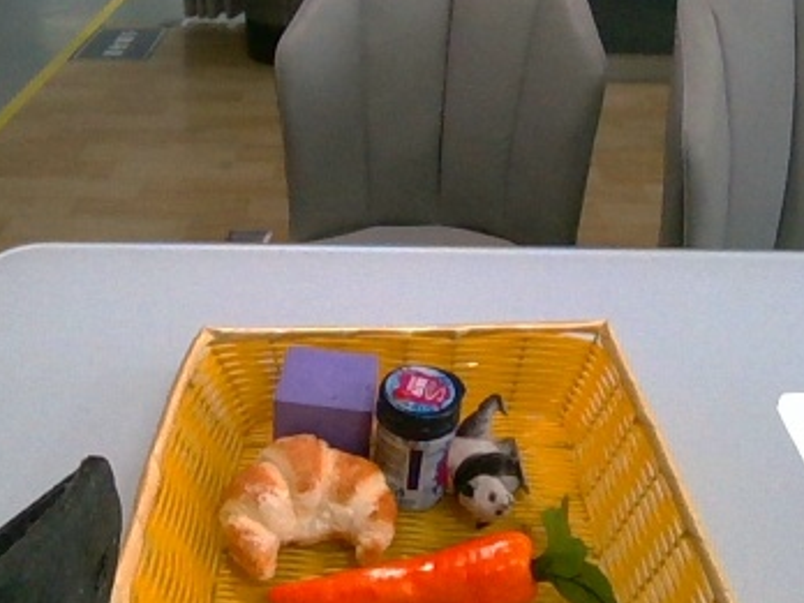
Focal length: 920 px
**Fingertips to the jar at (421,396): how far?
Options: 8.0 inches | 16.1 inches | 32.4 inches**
16.1 inches

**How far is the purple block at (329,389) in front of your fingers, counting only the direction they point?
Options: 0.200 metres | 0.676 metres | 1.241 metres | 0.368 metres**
0.368 metres

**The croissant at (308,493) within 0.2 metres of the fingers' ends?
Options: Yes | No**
No

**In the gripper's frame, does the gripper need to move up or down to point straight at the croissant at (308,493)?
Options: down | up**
down

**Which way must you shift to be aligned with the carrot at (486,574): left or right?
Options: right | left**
right

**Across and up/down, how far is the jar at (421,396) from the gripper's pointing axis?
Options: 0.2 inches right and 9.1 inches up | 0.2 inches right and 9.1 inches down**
0.2 inches right and 9.1 inches down

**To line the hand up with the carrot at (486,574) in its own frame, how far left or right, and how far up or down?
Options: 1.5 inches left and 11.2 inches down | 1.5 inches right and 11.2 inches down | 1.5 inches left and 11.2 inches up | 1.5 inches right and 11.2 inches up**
1.5 inches right and 11.2 inches down

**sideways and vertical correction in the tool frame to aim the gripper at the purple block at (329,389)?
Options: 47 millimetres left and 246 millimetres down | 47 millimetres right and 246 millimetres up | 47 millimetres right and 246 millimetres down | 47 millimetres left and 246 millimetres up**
47 millimetres left and 246 millimetres down

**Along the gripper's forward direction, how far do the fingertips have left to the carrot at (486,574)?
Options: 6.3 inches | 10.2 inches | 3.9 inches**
10.2 inches

